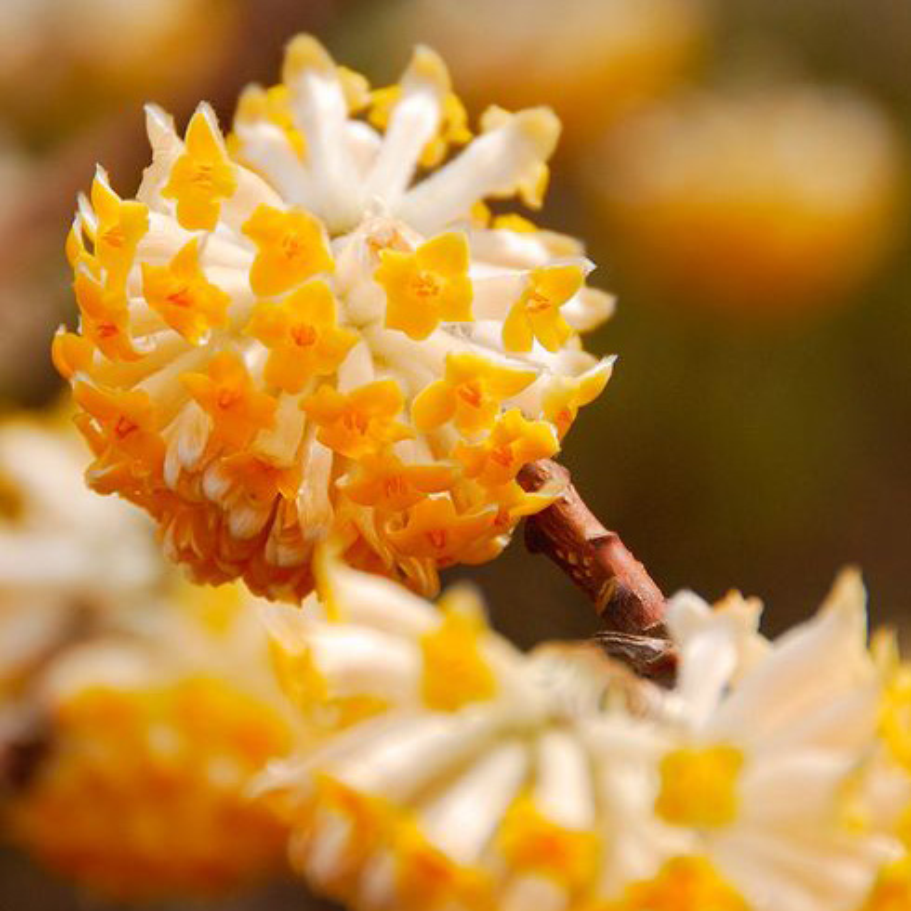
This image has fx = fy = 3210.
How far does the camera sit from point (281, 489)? About 24.0cm.
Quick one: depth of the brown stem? About 23.9cm.
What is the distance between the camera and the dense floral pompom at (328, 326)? About 23.7cm.
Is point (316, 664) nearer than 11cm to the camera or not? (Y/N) N.
